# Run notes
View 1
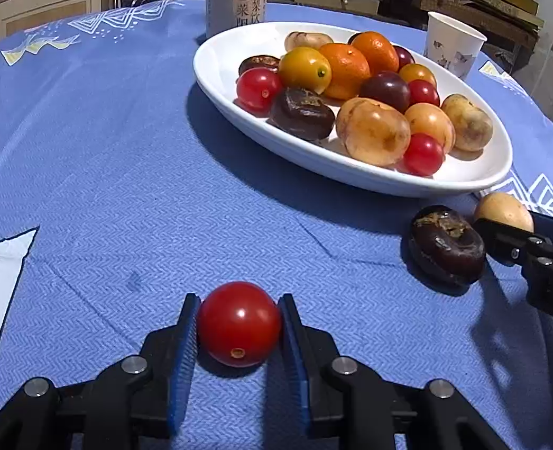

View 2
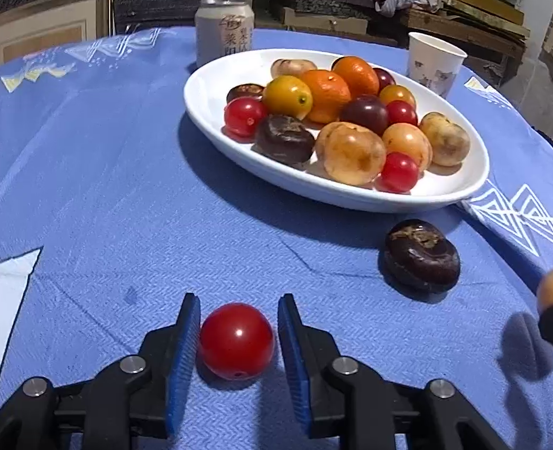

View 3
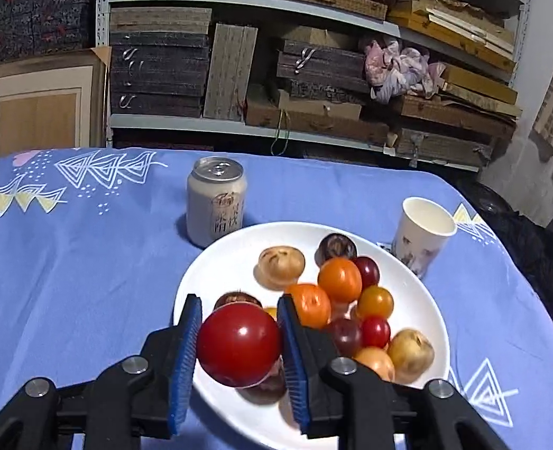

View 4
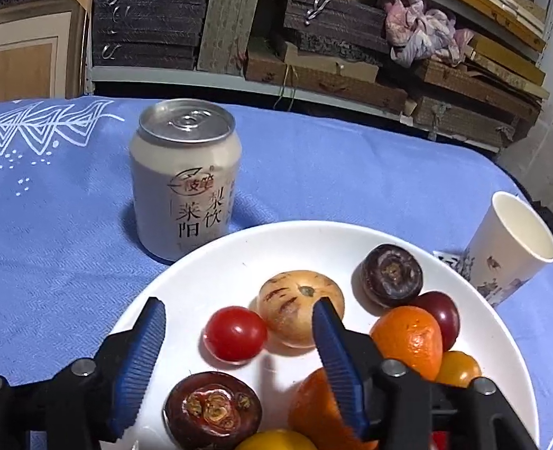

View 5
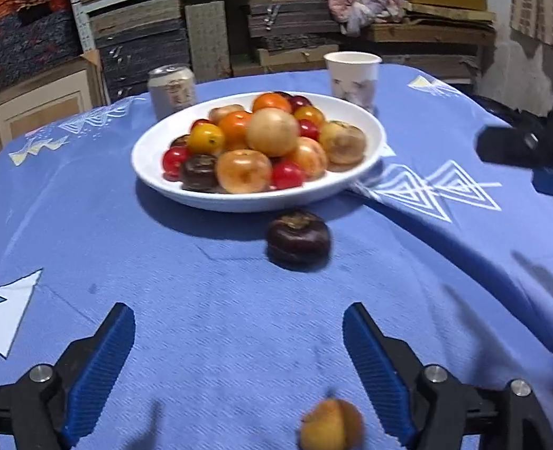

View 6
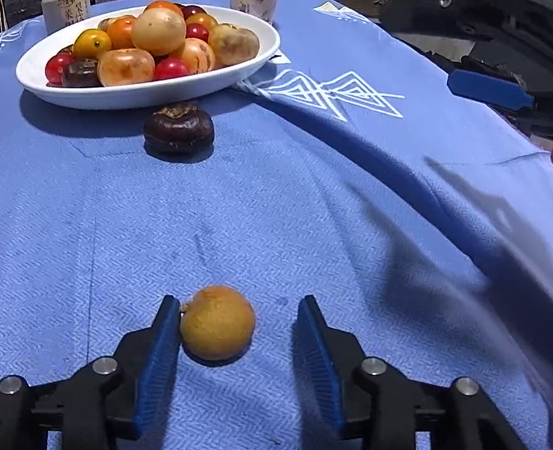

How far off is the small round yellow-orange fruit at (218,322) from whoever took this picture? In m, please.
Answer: 0.110 meters.
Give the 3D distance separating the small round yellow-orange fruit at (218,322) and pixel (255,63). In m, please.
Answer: About 0.191 meters apart.
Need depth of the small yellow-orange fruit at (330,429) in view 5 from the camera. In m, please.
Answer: The camera is 0.115 meters from the small yellow-orange fruit at (330,429) in view 5.
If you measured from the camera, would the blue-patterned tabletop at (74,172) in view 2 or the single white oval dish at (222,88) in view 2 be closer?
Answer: The nearer one is the blue-patterned tabletop.
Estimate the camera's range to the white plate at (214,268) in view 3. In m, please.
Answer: That's 0.303 meters.
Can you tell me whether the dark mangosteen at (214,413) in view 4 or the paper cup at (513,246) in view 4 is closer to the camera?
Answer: The dark mangosteen, by the look of it.
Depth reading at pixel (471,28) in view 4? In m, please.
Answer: I'd estimate 0.945 meters.
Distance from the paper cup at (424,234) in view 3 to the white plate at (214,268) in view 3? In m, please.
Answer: Around 0.225 meters, point to point.
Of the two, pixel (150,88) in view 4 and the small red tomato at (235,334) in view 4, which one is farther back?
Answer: Pixel (150,88) in view 4, by depth.
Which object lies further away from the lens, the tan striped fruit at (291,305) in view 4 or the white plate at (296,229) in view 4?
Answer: I'd go with the white plate.
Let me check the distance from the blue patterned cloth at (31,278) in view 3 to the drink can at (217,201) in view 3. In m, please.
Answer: Straight line: 0.217 meters.
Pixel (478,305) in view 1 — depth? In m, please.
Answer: Estimated at 0.145 meters.
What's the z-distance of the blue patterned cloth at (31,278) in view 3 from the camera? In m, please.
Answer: Its depth is about 0.265 meters.
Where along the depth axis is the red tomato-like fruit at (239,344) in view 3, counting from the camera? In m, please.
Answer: About 0.101 meters from the camera.
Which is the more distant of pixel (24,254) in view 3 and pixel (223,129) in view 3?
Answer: The farther one is pixel (223,129) in view 3.
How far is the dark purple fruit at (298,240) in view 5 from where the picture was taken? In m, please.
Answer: It's roughly 0.209 meters from the lens.
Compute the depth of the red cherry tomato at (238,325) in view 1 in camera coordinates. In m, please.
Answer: It's 0.101 meters away.
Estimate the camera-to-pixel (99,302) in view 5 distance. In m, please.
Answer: Maybe 0.198 meters.
